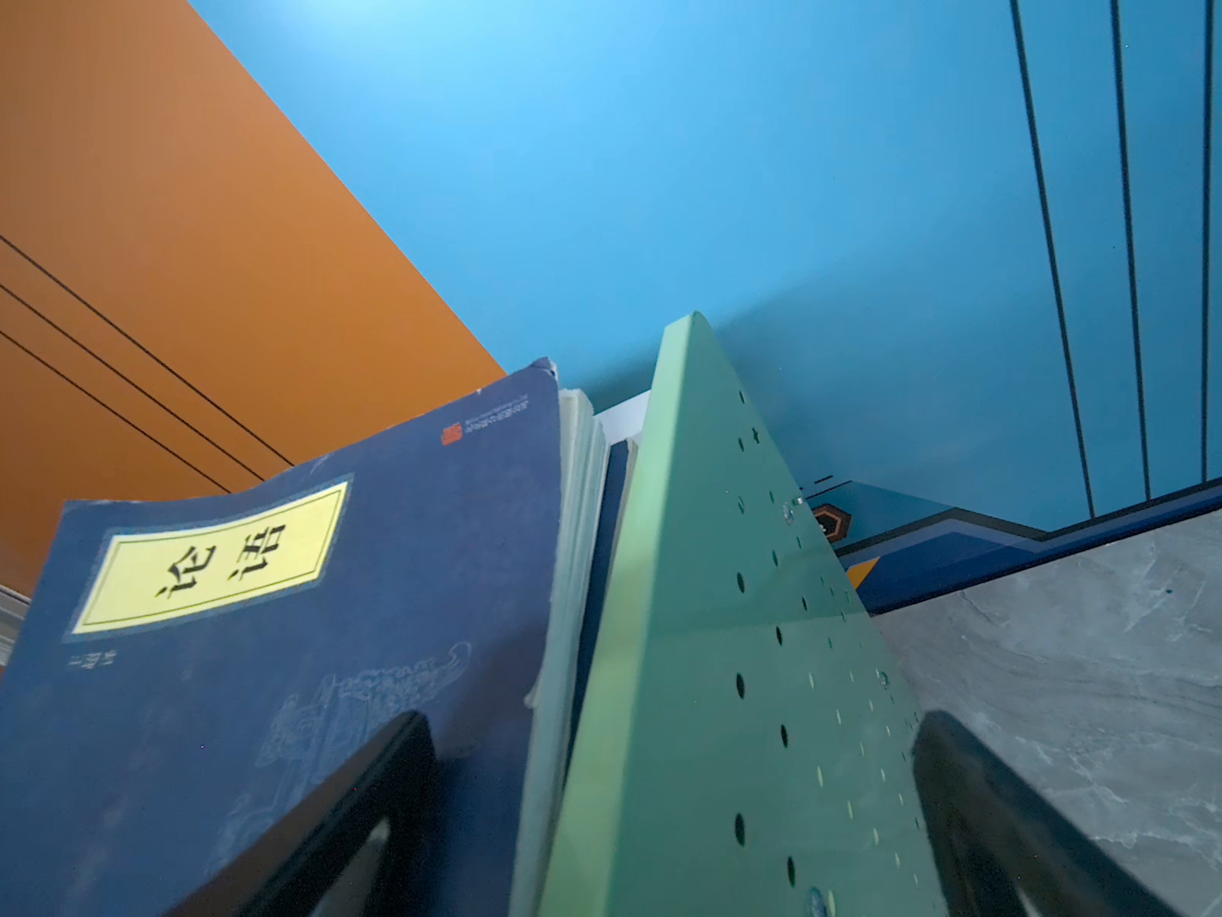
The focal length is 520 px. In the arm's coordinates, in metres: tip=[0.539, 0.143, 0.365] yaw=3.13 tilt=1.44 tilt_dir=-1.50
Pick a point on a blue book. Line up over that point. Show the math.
Blue book: pixel (238, 628)
Spot straight below the gripper: (676, 748)
Error right in the image ≈ -0.117 m
Error up in the image ≈ 0.043 m
Image right, in the arm's axes = (cos(yaw), sin(yaw)) = (cos(3.13), sin(3.13)) = (-1.000, 0.012)
Image up, in the arm's axes = (-sin(yaw), cos(yaw)) = (-0.012, -1.000)
Move = error right × image right + error up × image up = -0.117 × (-1.000, 0.012) + 0.043 × (-0.012, -1.000) = (0.116, -0.044) m
Goal = tip + move = (0.539, 0.143) + (0.116, -0.044) = (0.655, 0.099) m
Distance to move = √(0.116² + (-0.044)²) = 0.124 m
Lined up before the move (within 0.02 m)? 0.124 ≥ 0.02, so no
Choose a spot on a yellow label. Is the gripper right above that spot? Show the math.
Yellow label: pixel (187, 571)
Spot straight below the gripper: (676, 748)
Error right in the image ≈ -0.145 m
Error up in the image ≈ 0.064 m
Image right, in the arm's axes = (cos(yaw), sin(yaw)) = (cos(3.13), sin(3.13)) = (-1.000, 0.012)
Image up, in the arm's axes = (-sin(yaw), cos(yaw)) = (-0.012, -1.000)
Move = error right × image right + error up × image up = -0.145 × (-1.000, 0.012) + 0.064 × (-0.012, -1.000) = (0.144, -0.066) m
Goal = tip + move = (0.539, 0.143) + (0.144, -0.066) = (0.683, 0.077) m
Distance to move = √(0.144² + (-0.066)²) = 0.158 m
Lined up (within 0.02 m)? 0.158 ≥ 0.02, so no
